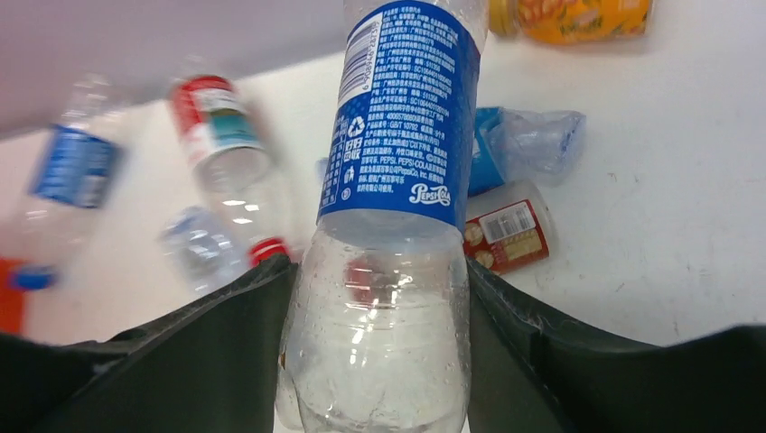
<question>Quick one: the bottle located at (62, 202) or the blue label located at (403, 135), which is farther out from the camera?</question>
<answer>bottle</answer>
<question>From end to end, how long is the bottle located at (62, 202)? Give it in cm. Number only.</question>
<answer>23.1</answer>
